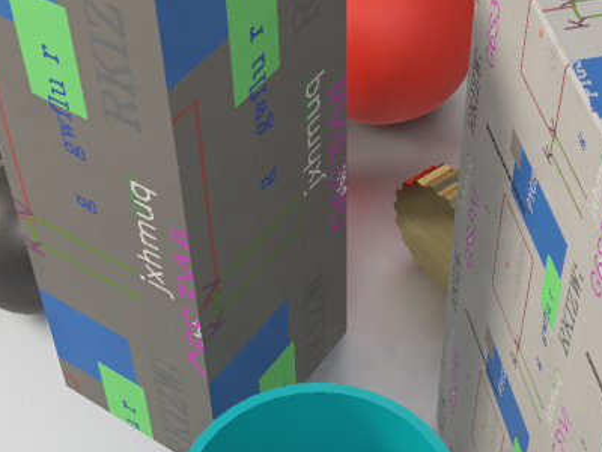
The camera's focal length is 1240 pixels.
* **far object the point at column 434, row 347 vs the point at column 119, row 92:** the point at column 434, row 347
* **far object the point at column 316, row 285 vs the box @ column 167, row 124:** the point at column 316, row 285
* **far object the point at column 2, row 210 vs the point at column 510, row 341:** the point at column 2, row 210
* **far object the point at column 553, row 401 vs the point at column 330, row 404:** the point at column 330, row 404
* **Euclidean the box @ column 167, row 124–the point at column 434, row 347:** 18.5cm
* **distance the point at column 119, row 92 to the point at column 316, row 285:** 13.3cm
